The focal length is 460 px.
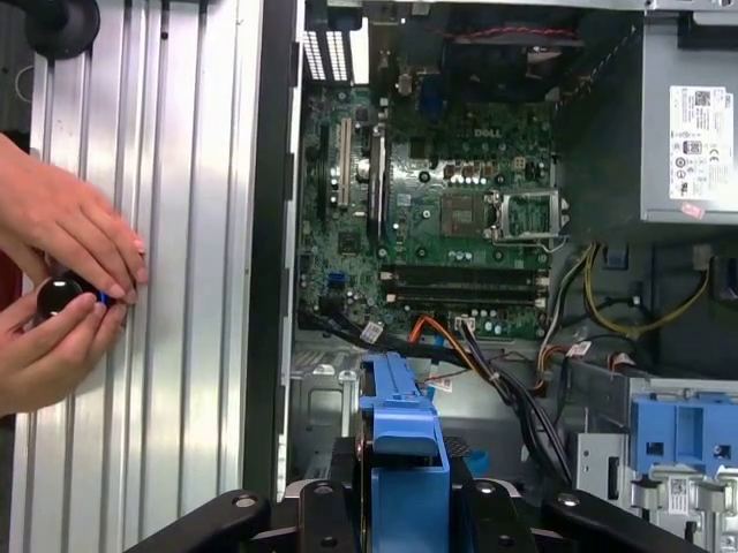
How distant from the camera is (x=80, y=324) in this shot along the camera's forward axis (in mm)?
418

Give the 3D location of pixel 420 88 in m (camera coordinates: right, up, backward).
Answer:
(0.052, 0.185, -0.436)

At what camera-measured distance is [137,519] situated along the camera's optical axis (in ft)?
1.524

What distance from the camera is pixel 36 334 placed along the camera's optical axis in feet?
1.301

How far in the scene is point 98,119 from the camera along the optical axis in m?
0.478

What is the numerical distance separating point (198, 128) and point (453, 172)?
26.8cm

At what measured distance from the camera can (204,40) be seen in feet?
1.576

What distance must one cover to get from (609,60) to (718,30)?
0.070m

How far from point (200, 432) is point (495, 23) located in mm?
448

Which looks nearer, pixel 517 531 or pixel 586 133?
pixel 517 531

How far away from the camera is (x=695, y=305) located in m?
0.383

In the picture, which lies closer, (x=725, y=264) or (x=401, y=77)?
(x=725, y=264)

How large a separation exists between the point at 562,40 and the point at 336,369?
0.889 feet

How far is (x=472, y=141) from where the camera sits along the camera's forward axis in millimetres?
451

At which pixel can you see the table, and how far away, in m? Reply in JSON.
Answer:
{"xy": [186, 138], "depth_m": 0.477}

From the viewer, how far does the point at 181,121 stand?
0.478 metres

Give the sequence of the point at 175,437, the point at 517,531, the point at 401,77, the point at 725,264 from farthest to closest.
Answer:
1. the point at 175,437
2. the point at 401,77
3. the point at 725,264
4. the point at 517,531

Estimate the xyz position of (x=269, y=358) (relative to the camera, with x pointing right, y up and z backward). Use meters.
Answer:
(-0.062, -0.049, -0.291)
